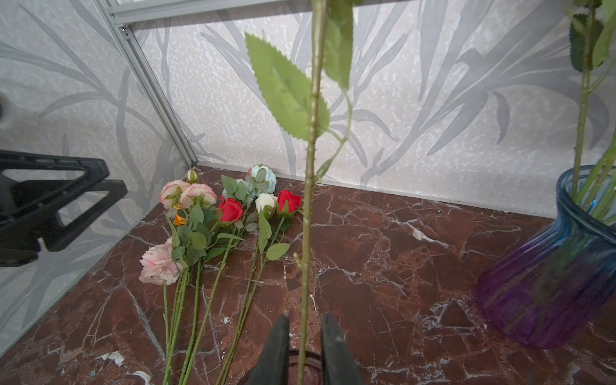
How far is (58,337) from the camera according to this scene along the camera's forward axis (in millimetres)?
404

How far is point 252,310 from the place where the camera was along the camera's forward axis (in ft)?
1.309

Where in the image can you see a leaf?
(284, 85)

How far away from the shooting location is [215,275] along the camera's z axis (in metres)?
0.455

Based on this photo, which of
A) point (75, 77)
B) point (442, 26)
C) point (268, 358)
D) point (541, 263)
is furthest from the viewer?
point (75, 77)

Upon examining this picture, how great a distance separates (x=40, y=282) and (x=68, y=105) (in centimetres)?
37.7

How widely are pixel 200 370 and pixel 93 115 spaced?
1.946 feet

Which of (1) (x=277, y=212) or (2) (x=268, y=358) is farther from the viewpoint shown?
(1) (x=277, y=212)

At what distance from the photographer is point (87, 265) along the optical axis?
1.871 feet

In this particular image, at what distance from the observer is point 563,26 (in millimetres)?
323

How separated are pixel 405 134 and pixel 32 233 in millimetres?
558

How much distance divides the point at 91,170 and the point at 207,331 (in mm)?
310

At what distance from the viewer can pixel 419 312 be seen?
0.367 m

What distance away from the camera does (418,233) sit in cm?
46.9

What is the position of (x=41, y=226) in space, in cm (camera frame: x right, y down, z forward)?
(-24.3, 2.9, 20.0)

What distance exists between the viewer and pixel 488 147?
1.475 feet

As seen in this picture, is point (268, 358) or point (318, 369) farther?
point (318, 369)

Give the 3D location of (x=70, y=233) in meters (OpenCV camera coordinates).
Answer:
(-0.223, 0.036, 0.207)
